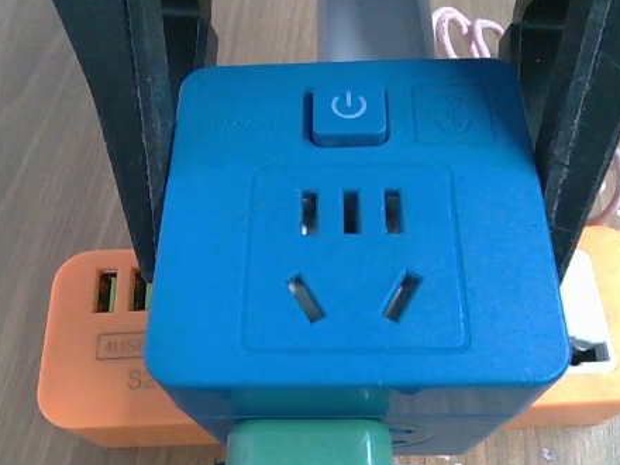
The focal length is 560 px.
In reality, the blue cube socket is 58 millimetres wide.
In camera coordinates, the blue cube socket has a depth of 79 millimetres.
